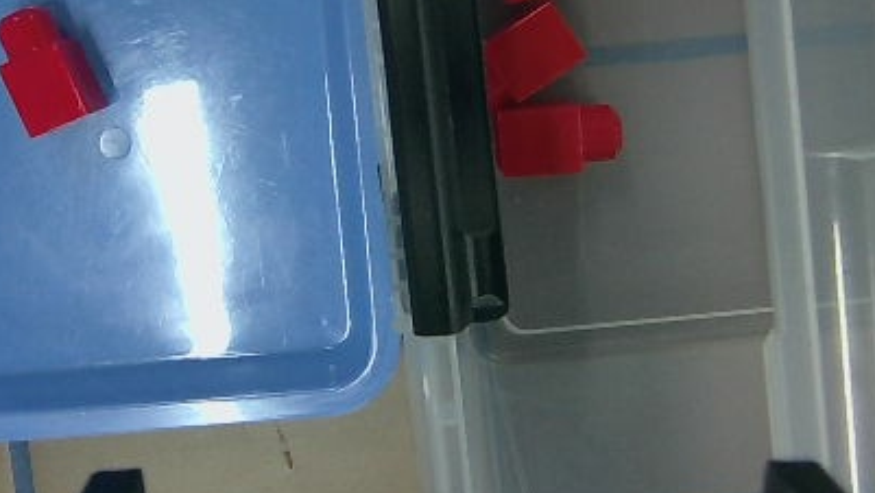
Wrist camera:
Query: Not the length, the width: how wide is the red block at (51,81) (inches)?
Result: 1.5 in
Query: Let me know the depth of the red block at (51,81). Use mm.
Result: 469 mm
